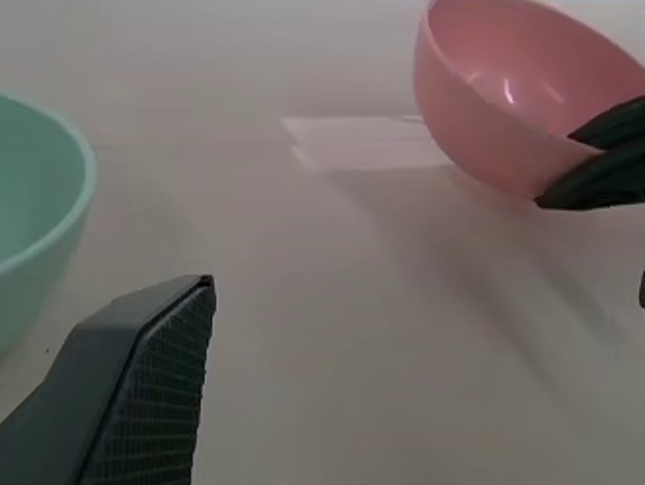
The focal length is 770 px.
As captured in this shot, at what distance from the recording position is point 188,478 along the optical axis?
0.294 ft

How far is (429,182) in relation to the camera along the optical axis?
0.371 meters

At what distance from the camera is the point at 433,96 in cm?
33.1

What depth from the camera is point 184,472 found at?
0.089m

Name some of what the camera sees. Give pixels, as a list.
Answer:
- round salmon-pink plastic bowl (519,113)

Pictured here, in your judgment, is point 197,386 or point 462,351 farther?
point 462,351

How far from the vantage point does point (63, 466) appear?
62mm

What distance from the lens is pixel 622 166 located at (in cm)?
30.1

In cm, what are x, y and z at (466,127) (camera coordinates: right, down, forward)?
(6.1, -4.8, 32.1)

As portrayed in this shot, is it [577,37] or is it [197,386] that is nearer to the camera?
[197,386]

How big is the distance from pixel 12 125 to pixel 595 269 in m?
0.238

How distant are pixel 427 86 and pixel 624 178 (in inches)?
3.63

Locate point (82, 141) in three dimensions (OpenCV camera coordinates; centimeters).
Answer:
(-7.6, -3.2, 24.8)

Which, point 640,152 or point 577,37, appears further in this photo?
point 577,37

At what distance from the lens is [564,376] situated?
26.8cm

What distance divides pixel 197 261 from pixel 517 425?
0.425ft

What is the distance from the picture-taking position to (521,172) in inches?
12.63
